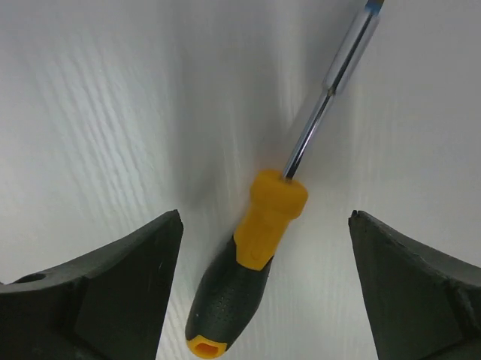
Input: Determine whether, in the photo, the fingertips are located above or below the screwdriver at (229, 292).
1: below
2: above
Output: 2
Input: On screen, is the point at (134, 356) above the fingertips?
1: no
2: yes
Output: 1
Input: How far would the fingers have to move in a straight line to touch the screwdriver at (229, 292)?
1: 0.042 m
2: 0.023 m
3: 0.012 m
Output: 1
